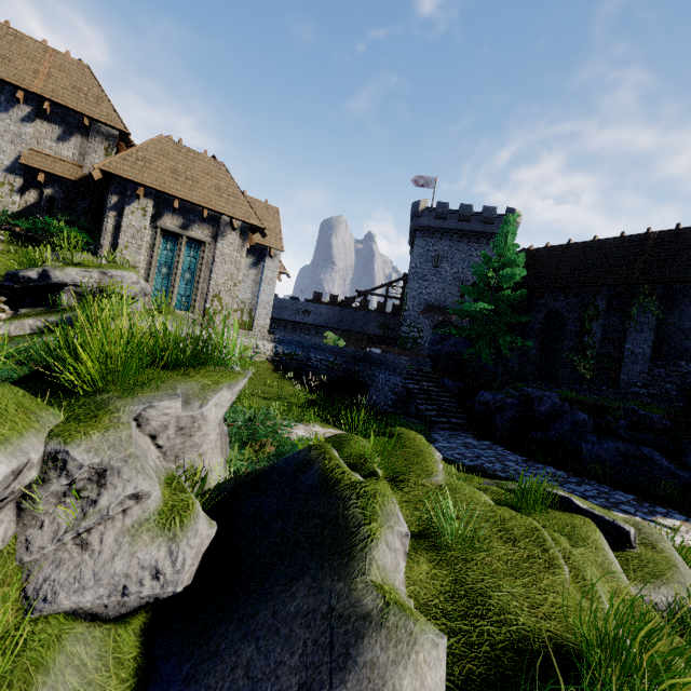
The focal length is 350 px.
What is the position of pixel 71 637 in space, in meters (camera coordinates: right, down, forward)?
(-1.69, 1.81, 2.14)

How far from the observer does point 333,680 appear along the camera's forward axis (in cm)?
176

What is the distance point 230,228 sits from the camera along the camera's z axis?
1695 cm

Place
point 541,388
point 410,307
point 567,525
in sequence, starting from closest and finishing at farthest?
point 567,525
point 541,388
point 410,307

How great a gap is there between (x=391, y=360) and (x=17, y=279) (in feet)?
44.1

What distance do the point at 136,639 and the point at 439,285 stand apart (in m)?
39.5

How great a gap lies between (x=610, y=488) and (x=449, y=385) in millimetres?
8260

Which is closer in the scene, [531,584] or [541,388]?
[531,584]

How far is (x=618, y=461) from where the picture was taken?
32.6 ft

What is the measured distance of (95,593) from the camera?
2.24m

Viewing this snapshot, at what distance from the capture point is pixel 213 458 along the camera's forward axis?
4262 millimetres

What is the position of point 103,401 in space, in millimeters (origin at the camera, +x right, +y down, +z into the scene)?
(-2138, 490, 3047)

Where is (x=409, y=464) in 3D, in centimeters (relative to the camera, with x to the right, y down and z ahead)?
(100, 186, 538)

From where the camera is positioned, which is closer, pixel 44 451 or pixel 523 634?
pixel 44 451

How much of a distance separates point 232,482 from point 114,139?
1968 centimetres

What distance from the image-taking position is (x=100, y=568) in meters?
2.29

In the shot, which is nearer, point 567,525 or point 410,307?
point 567,525

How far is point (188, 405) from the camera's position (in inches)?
137

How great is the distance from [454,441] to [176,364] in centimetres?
1017

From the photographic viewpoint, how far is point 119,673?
2219mm

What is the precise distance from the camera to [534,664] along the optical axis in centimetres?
258

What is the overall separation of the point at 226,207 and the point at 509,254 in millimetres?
15278

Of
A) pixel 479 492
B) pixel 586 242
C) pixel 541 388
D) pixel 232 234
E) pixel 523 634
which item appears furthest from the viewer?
pixel 586 242
